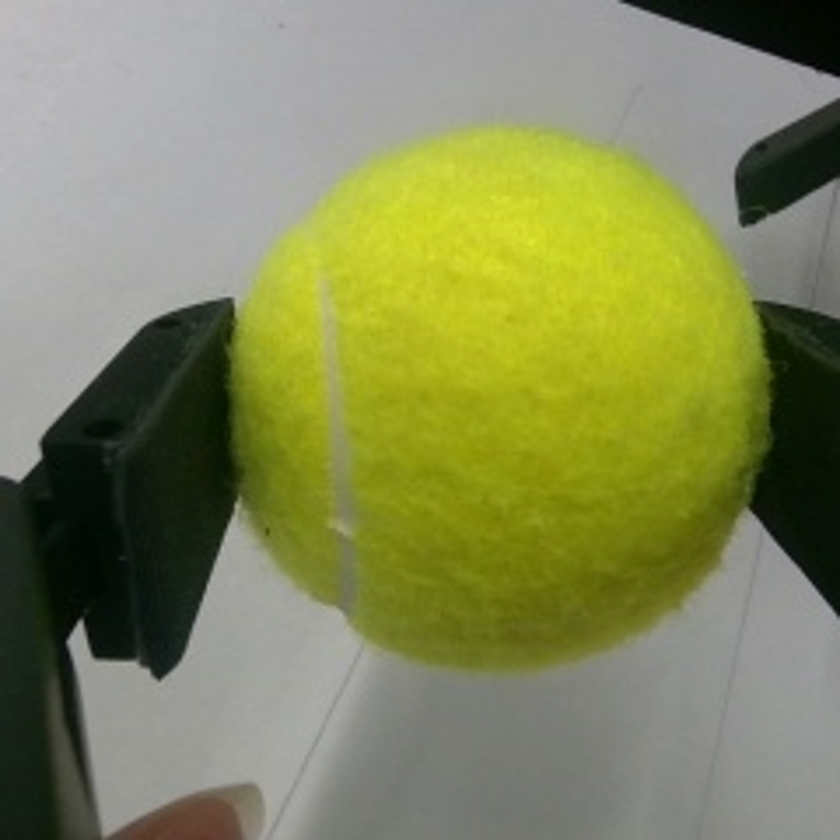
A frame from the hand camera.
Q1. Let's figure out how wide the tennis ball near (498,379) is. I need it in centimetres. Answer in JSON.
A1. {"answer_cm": 6.7}

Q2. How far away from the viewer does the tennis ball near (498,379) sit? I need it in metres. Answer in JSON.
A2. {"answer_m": 0.080}

